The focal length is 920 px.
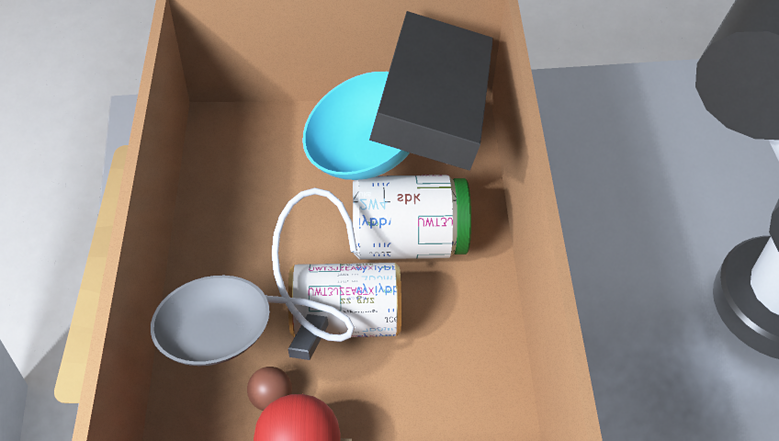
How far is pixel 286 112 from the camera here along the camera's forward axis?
114.3 cm

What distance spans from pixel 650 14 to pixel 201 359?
1.946 meters

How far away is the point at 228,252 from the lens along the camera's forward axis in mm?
1009

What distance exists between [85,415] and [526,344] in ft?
1.458

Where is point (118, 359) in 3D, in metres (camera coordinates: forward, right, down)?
(0.786, -0.232, 0.119)

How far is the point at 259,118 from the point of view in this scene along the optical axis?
3.726ft

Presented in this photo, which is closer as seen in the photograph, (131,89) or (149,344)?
(149,344)

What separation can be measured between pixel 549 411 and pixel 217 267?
388mm

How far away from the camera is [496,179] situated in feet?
3.550

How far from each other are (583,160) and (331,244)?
12.88 inches

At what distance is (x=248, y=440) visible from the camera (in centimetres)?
87.2

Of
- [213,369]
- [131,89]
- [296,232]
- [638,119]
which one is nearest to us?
[213,369]

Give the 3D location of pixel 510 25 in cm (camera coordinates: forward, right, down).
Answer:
(101.4, 13.3, -21.5)

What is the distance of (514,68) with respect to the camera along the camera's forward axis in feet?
3.246

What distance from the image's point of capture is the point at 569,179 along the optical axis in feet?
3.571

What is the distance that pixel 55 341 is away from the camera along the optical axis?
176.8 cm

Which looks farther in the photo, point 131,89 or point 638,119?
point 131,89

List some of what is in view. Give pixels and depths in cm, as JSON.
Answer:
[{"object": "bowl", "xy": [349, 130], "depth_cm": 102.0}]
